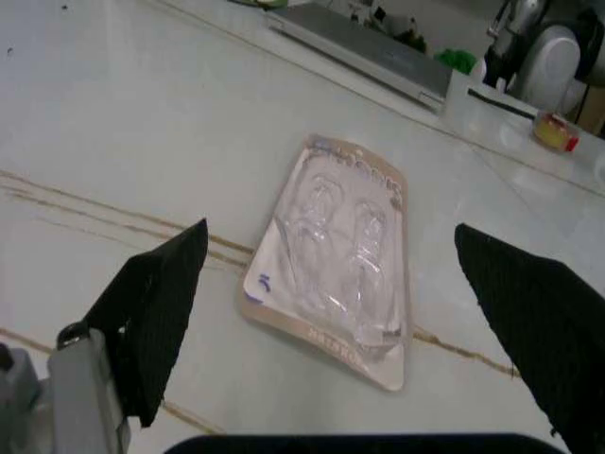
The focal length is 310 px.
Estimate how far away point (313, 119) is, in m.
0.345
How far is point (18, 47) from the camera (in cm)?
29.6
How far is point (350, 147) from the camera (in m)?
0.314
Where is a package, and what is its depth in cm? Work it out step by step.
Location: (336, 251)
Endpoints: (268, 222), (408, 283)
Size in the image = √((408 - 268)² + (283 - 222)²) = 153 px
Real size ≈ 10.7 cm
Distance from the camera = focal length · real size / size in the image = 310 · 10.7 / 153 = 21.7 cm
